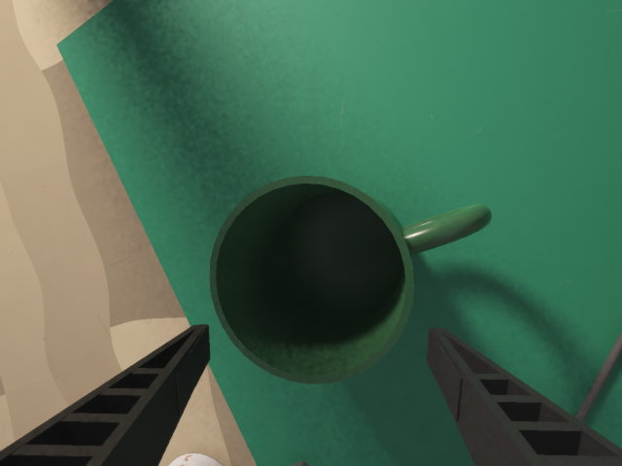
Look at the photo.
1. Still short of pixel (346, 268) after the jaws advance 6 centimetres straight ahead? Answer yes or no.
yes
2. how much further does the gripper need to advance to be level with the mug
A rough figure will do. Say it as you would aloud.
ten centimetres
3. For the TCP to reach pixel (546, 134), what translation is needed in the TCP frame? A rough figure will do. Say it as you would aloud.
twelve centimetres right, seven centimetres up, nine centimetres forward
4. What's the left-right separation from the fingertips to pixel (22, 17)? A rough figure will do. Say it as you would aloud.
twenty-one centimetres left
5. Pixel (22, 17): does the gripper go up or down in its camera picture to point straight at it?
up
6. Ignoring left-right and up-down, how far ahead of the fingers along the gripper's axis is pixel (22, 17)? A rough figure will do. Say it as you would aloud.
eighteen centimetres
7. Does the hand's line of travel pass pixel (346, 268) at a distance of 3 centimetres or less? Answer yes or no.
yes
